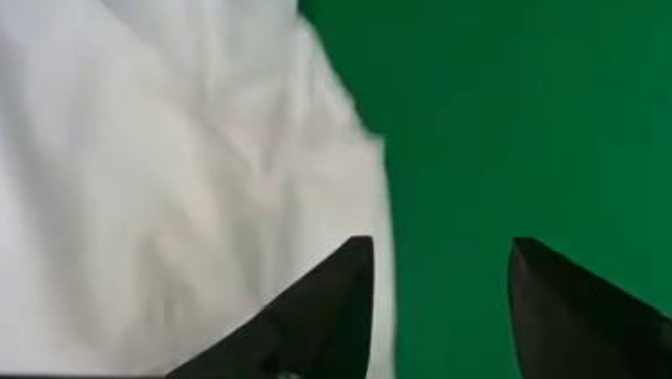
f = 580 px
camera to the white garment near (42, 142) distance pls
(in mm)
163 mm
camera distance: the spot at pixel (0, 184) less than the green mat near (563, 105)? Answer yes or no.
yes
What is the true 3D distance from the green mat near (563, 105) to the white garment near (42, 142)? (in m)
0.174 m
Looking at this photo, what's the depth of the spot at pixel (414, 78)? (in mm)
225 mm
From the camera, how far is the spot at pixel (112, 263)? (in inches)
6.1 in
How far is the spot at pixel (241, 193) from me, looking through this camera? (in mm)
171 mm
